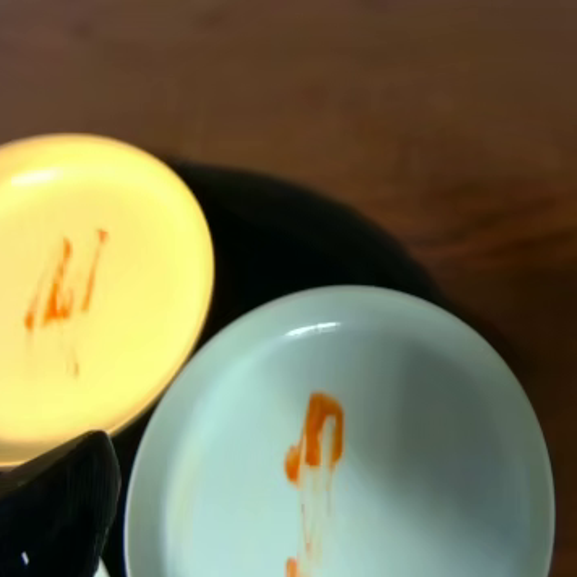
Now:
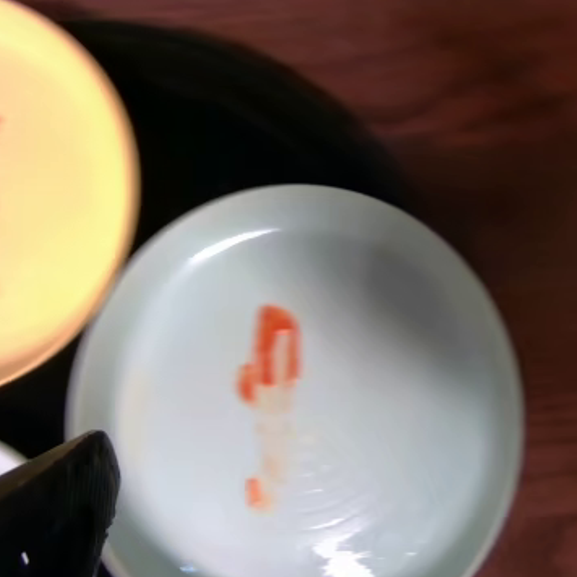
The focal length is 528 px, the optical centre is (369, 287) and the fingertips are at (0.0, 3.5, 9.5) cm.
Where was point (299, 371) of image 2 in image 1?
[341, 455]
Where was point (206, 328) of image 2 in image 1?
[261, 411]
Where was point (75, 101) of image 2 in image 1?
[171, 220]
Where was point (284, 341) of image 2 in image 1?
[330, 425]
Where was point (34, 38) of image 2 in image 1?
[147, 173]
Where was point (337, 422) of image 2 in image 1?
[376, 505]
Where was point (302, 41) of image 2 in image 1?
[356, 185]
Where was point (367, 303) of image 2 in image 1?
[407, 394]
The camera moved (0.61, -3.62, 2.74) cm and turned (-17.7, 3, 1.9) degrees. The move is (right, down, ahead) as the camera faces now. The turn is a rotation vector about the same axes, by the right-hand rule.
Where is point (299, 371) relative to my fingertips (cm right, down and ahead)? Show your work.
In image 1: (341, 455)
Lens distortion: small
Without the rotation = (341, 455) rotated by (17.7, -3, -1.9) degrees = (318, 288)
Shift in y = 288 - 371 = -83 px
Pixels from centre = 288 - 287 = 1 px
Depth = (focal length * move down - pixels from centre * move ahead) / shift = (528 * (-3.62) - 1 * 2.74) / (-83) = (-1911.36 - 2.74) / (-83) = -1914.1 / (-83) = 23.1 cm
Right of the camera = (x - centre x) * depth / focal length = (299 - 369) * 23.1 / 528 = -3.1 cm
Down from the camera = (y - centre y) * depth / focal length = (371 - 287) * 23.1 / 528 = 3.7 cm
Offset = (right, down, depth) - fingertips = (-3.1, 3.7, 23.1) - (0.0, 3.5, 9.5) = (-3.1, 0.2, 13.6) cm
Would the fingertips close on that exact spot? no
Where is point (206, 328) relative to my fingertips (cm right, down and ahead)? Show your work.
In image 1: (261, 411)
Lens distortion: small
Without the rotation = (261, 411) rotated by (17.7, -3, -1.9) degrees = (236, 250)
Shift in y = 250 - 328 = -78 px
Pixels from centre = 250 - 287 = -37 px
Depth = (focal length * move down - pixels from centre * move ahead) / shift = (528 * (-3.62) - (-37) * 2.74) / (-78) = (-1911.36 - (-101.38)) / (-78) = -1809.98 / (-78) = 23.2 cm
Right of the camera = (x - centre x) * depth / focal length = (206 - 369) * 23.2 / 528 = -7.2 cm
Down from the camera = (y - centre y) * depth / focal length = (328 - 287) * 23.2 / 528 = 1.8 cm
Offset = (right, down, depth) - fingertips = (-7.2, 1.8, 23.2) - (0.0, 3.5, 9.5) = (-7.2, -1.7, 13.7) cm
Would the fingertips close on that exact spot? no
